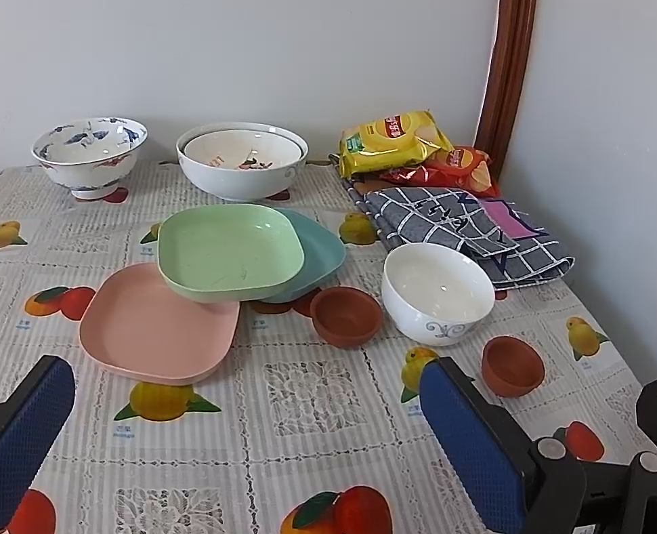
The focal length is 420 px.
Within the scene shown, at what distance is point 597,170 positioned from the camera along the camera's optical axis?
0.590m

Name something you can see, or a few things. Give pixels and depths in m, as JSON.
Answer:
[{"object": "green plate", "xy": [231, 252], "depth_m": 0.432}]

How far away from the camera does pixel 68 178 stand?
1.546 feet

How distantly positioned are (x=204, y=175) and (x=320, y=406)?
0.341 meters

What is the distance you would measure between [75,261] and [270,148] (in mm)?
361

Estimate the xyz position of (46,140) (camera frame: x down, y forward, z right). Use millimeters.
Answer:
(-192, 506, -422)

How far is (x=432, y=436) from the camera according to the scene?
1.091 feet

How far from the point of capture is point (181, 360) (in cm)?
34.6

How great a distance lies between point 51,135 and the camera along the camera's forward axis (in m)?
0.516

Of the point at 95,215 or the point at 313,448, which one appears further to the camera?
the point at 95,215

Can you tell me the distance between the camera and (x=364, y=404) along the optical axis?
349 mm

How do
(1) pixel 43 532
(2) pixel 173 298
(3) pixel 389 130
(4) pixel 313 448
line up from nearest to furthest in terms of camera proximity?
1. (1) pixel 43 532
2. (4) pixel 313 448
3. (2) pixel 173 298
4. (3) pixel 389 130

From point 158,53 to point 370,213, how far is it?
1.375 feet

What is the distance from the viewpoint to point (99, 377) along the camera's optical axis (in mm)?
317

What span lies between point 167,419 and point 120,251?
23.8 cm

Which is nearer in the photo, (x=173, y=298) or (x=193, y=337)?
(x=193, y=337)

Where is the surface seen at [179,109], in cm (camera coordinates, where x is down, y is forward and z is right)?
(-26.4, 63.0, -24.2)

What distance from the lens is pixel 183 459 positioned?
0.278 metres
